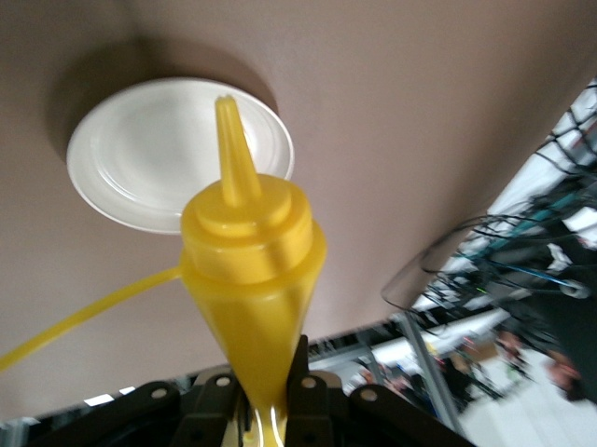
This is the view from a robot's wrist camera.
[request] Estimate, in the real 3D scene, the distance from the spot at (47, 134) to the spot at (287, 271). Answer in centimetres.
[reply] 29 cm.
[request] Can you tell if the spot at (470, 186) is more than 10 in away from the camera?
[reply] Yep.
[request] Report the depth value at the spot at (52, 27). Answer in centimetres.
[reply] 23 cm.
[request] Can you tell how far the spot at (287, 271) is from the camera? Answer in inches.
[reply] 4 in.
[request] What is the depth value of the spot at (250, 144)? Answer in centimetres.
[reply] 37 cm.
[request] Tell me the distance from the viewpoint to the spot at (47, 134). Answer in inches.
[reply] 12 in.
